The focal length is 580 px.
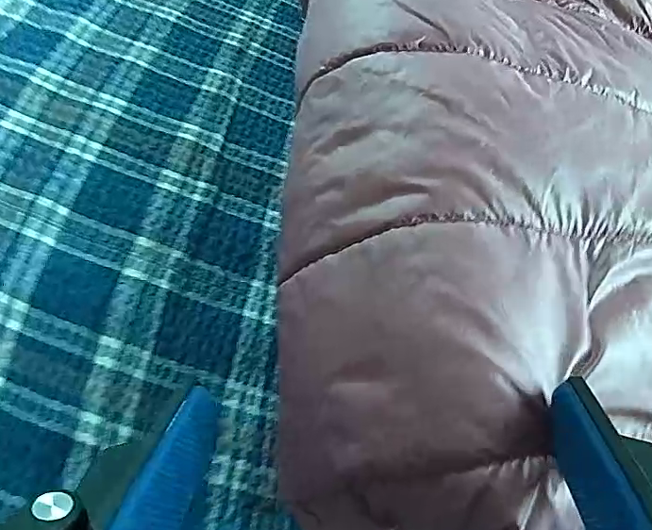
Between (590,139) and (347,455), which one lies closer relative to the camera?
(347,455)

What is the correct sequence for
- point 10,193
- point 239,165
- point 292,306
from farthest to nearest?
1. point 239,165
2. point 10,193
3. point 292,306

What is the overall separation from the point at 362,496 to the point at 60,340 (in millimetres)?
95

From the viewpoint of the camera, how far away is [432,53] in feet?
0.543

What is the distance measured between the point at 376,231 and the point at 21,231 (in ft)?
0.367

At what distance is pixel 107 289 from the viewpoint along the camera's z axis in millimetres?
169

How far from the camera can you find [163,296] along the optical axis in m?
0.175

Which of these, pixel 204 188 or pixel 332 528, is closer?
pixel 332 528

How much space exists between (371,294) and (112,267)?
0.088 metres

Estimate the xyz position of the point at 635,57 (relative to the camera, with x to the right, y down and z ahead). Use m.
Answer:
(0.136, -0.093, 0.221)

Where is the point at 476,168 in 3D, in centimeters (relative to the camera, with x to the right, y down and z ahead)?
(3.7, -2.4, 14.1)

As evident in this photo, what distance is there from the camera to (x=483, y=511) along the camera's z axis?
110 millimetres

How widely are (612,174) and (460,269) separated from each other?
0.073 metres

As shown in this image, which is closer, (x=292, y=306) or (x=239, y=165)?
(x=292, y=306)

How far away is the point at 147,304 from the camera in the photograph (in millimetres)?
171

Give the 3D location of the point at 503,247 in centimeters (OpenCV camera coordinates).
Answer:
(4.0, -0.4, 12.9)

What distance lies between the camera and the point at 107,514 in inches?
2.99

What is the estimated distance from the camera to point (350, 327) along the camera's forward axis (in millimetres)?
128

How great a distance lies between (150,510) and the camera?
8.5cm

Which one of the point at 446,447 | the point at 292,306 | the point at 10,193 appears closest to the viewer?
the point at 446,447

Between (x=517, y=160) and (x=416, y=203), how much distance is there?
3.3cm

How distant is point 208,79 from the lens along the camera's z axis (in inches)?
8.97

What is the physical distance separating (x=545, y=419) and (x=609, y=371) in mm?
27
